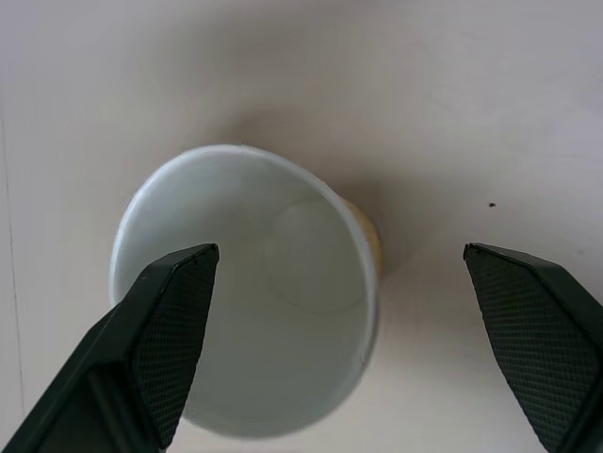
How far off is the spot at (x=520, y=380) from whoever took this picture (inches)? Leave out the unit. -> 3.0
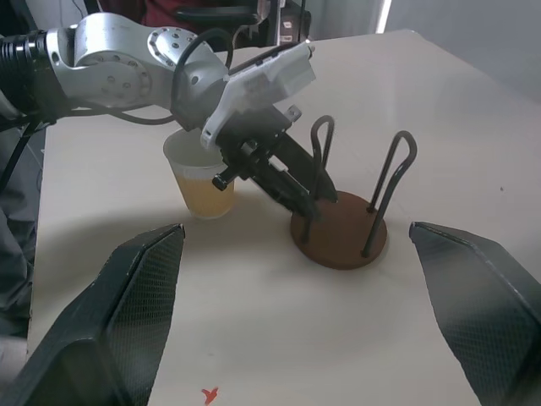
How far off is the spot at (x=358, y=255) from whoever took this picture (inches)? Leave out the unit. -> 13.1
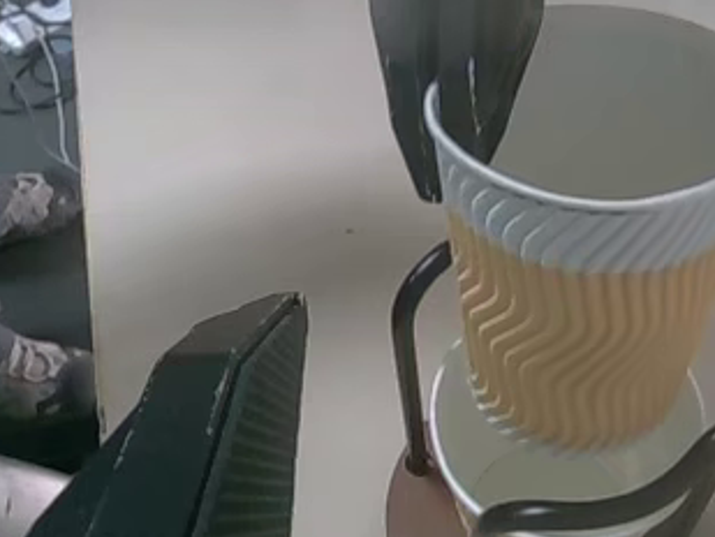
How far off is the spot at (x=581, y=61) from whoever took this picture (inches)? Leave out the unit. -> 7.7
